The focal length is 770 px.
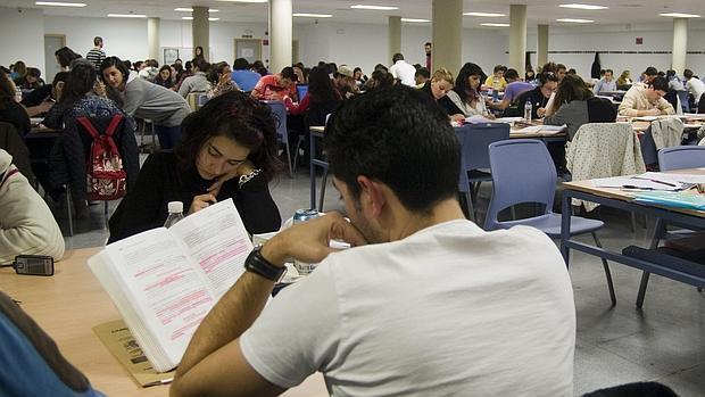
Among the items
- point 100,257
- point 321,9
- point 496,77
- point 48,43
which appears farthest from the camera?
point 48,43

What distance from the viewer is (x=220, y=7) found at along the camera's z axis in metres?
17.4

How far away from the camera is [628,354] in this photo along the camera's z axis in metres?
3.36

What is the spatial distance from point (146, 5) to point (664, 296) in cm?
1495

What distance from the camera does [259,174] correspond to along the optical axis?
8.39 ft

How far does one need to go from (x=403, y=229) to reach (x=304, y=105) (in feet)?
24.1

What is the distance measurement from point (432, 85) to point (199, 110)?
16.4ft

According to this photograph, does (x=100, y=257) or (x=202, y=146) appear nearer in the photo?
(x=100, y=257)

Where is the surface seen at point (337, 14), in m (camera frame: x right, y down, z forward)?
(-0.39, -4.67, 19.44)

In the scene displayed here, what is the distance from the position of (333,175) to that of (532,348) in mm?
407

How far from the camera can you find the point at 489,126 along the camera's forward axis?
18.2 feet

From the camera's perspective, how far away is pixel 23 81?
10961 millimetres

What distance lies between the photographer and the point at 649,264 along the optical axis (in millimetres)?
3164

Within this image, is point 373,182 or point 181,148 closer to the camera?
point 373,182

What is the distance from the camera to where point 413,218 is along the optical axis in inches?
45.8

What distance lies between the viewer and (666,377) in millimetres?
3129

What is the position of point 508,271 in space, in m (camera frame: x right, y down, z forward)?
(0.22, 0.10, 1.10)

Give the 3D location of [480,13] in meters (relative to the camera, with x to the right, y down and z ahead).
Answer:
(3.07, -4.45, 18.39)

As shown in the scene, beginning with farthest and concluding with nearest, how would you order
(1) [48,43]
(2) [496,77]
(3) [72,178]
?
1. (1) [48,43]
2. (2) [496,77]
3. (3) [72,178]

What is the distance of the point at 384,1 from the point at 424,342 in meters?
14.8

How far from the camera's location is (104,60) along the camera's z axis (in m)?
7.10

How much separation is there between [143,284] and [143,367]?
0.54ft

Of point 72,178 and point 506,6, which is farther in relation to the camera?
point 506,6
